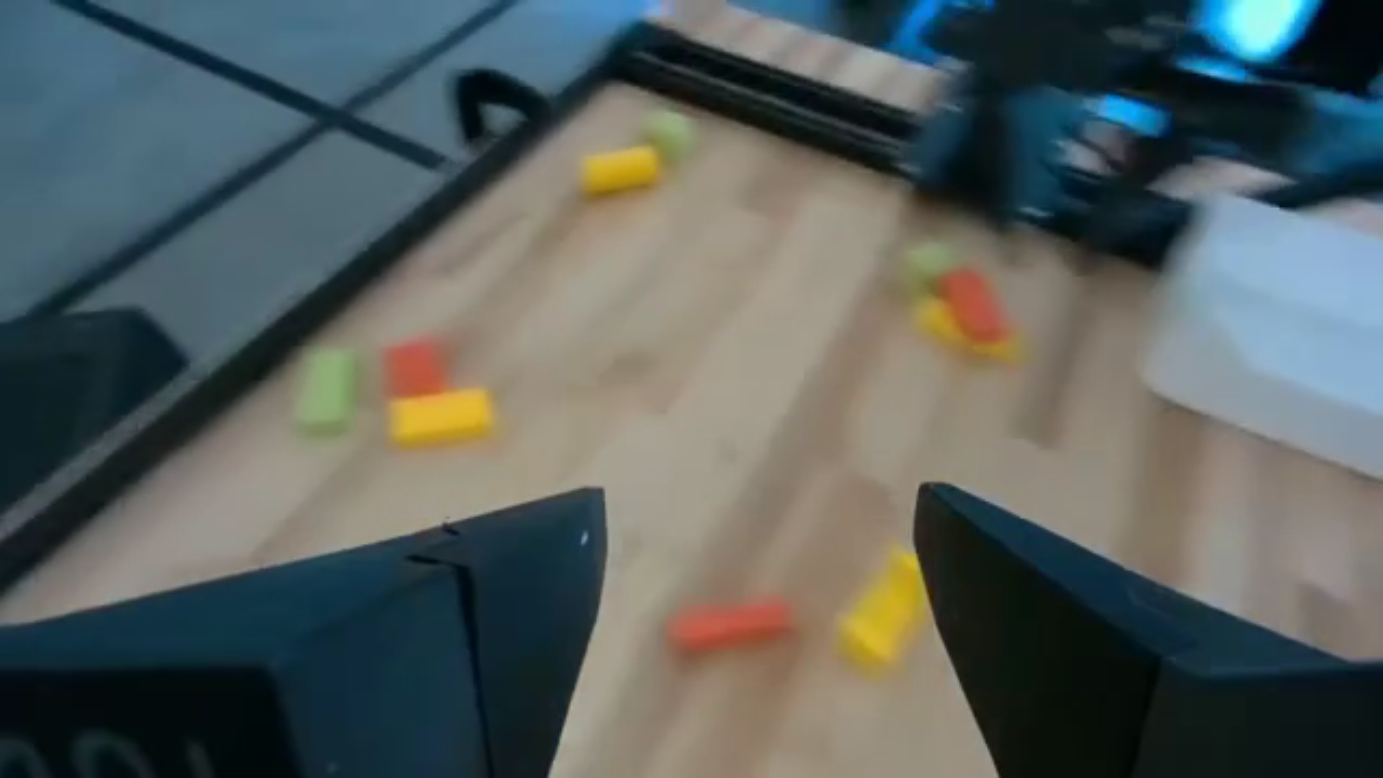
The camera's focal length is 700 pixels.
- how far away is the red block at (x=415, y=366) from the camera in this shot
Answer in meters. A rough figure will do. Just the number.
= 0.47
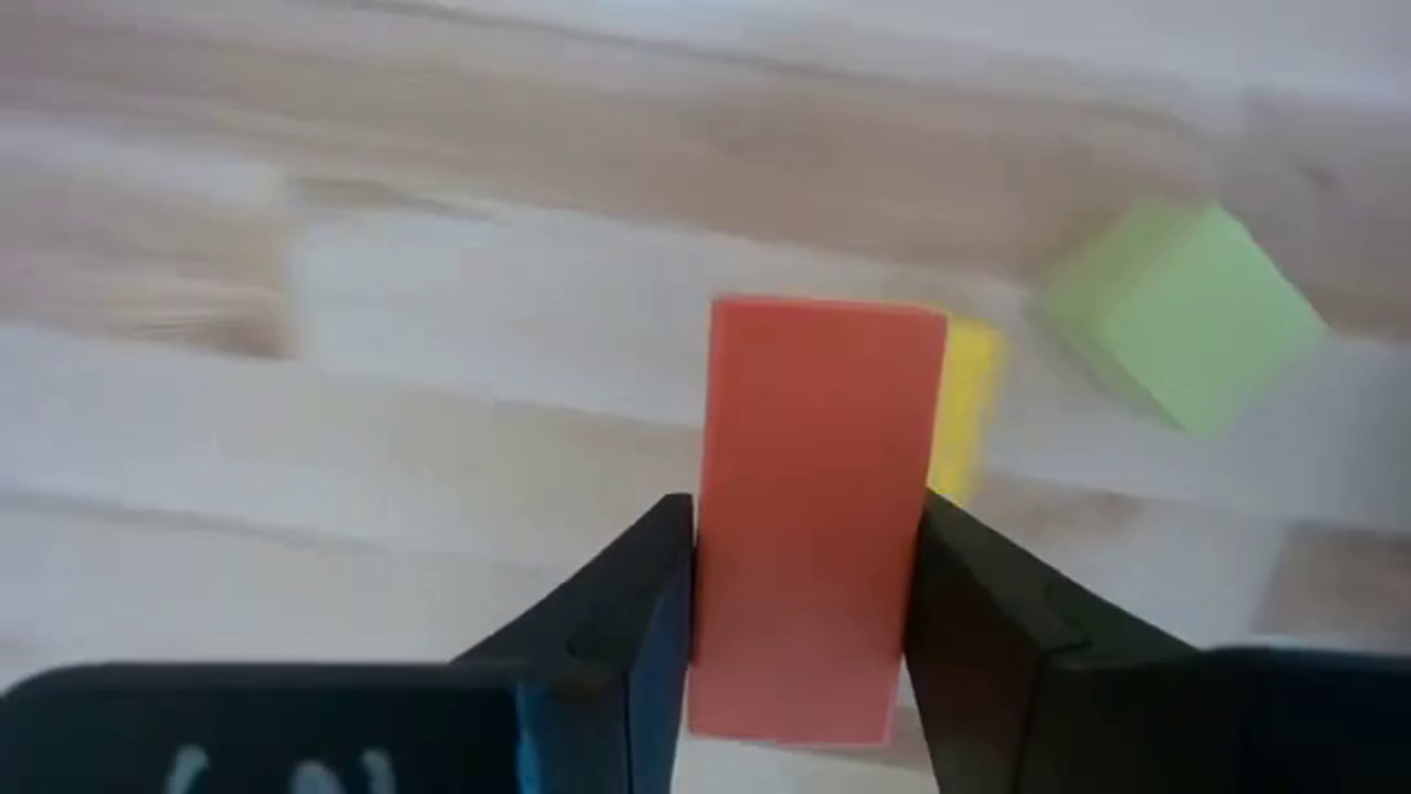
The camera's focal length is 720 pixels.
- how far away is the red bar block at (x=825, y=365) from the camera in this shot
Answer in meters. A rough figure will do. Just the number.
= 0.09
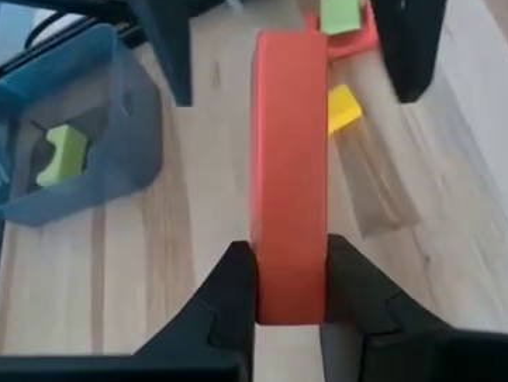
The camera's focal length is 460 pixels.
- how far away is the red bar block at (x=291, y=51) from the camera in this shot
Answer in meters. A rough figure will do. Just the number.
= 0.10
